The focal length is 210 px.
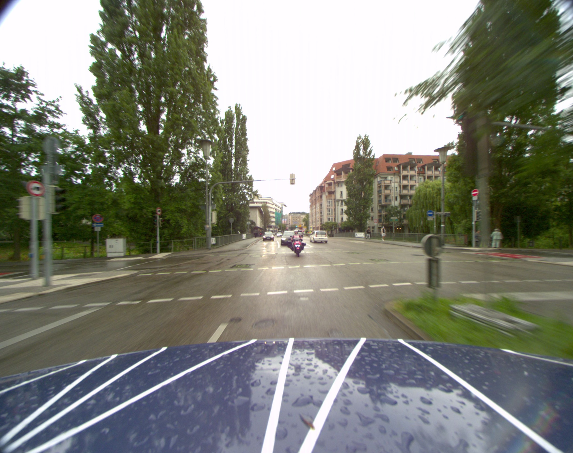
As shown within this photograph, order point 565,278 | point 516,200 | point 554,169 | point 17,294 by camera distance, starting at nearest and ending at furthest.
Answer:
point 554,169 → point 17,294 → point 565,278 → point 516,200

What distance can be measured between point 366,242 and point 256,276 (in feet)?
74.4

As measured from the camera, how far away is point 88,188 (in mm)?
16580

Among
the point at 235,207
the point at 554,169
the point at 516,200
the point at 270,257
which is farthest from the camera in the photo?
the point at 235,207

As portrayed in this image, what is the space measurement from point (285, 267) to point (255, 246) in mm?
13384

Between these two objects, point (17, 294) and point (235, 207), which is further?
point (235, 207)

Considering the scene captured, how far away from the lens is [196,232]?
19.4 m

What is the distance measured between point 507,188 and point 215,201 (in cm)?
2677

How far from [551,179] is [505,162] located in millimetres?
22854

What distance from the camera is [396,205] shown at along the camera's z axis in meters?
53.3

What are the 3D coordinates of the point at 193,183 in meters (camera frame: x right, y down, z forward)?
(-7.95, -3.69, 18.56)

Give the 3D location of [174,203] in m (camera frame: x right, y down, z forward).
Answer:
(-9.24, -1.87, 17.79)

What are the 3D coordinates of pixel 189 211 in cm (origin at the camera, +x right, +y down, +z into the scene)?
(-812, -126, 1801)

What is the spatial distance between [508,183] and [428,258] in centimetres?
2244

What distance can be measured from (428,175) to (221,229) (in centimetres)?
5901

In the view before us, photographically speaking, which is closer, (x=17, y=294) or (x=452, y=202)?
(x=17, y=294)

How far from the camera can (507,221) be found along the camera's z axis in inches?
803

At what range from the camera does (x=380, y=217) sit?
6102 centimetres

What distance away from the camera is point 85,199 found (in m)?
15.7

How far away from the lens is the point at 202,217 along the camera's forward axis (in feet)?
61.9

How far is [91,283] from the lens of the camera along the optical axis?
7.73 meters

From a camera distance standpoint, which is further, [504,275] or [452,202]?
[452,202]

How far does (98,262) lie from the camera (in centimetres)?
1458
